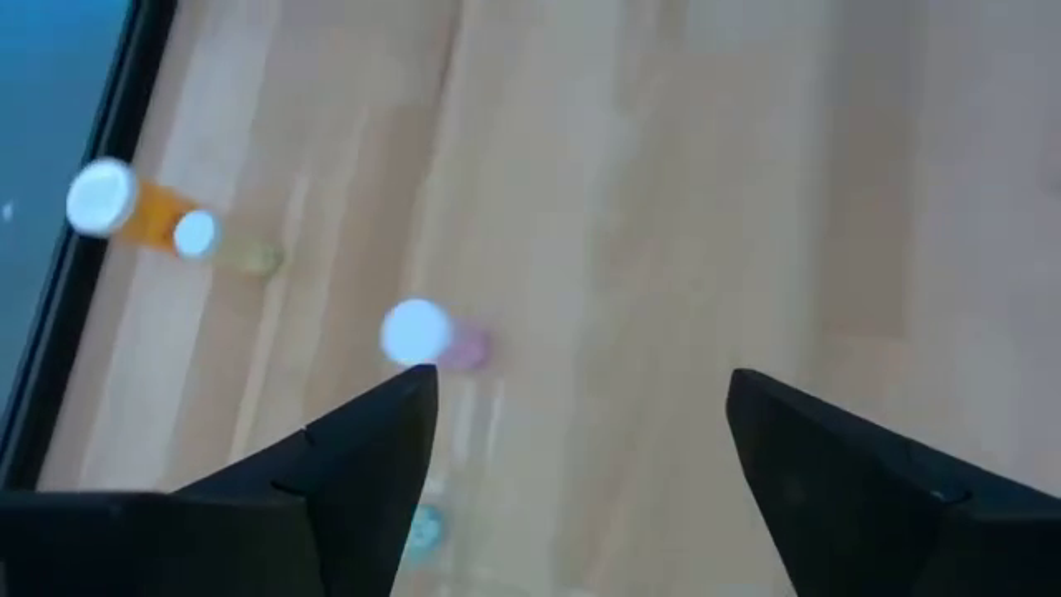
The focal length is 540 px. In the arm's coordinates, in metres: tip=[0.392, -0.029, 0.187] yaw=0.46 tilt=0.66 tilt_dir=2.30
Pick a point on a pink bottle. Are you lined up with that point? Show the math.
Pink bottle: pixel (435, 339)
Going straight down, the gripper lands at: (623, 431)
Offset right in the image ≈ -0.068 m
Offset up in the image ≈ 0.034 m
Image right, in the arm's axes = (cos(yaw), sin(yaw)) = (cos(0.46), sin(0.46)) = (0.896, 0.444)
Image up, in the arm's axes = (-sin(yaw), cos(yaw)) = (-0.444, 0.896)
Move = offset right × image right + offset up × image up = -0.068 × (0.896, 0.444) + 0.034 × (-0.444, 0.896) = (-0.076, 0.000) m
New position = tip + move = (0.392, -0.029) + (-0.076, 0.000) = (0.316, -0.029) m
Distance to move = √((-0.076)² + 0.000²) = 0.076 m
Lined up (within 0.02 m)? 0.076 ≥ 0.02, so no
